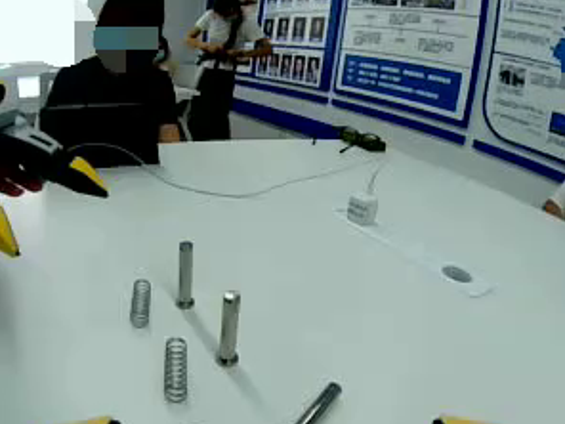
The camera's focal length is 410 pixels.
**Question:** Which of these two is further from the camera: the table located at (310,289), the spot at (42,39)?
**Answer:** spot at (42,39)

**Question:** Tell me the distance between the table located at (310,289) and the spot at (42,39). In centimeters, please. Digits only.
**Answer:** 473

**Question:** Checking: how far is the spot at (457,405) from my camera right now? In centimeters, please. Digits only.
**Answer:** 25

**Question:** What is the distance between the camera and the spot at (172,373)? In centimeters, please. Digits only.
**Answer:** 25

